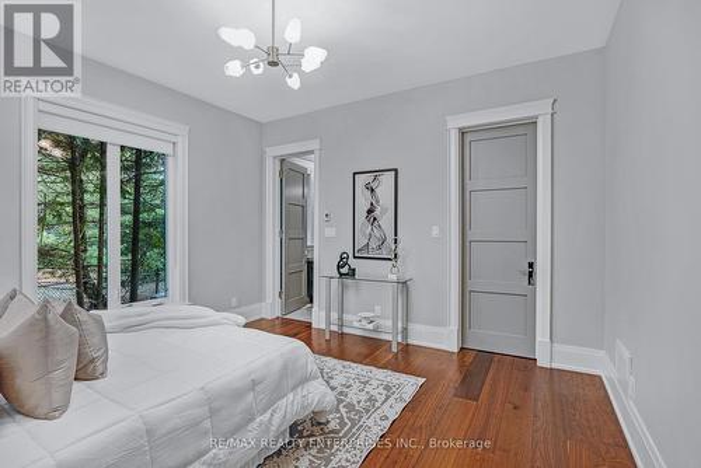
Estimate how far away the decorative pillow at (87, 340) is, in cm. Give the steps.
Endpoints: (69, 300), (89, 381)
Actual span ≈ 36.5 cm
Span in the image = √((89 - 69)² + (381 - 300)²) = 83 px
Focal length ≈ 340 px
Depth = focal length × actual span / span in the image = 340 × 36.5 / 83 = 149.5 cm
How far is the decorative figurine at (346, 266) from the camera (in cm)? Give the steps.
Endpoints: (345, 251), (345, 276)
Actual span ≈ 30.0 cm
Span in the image = 276 - 251 = 25 px
Depth = focal length × actual span / span in the image = 340 × 30.0 / 25 = 408.0 cm
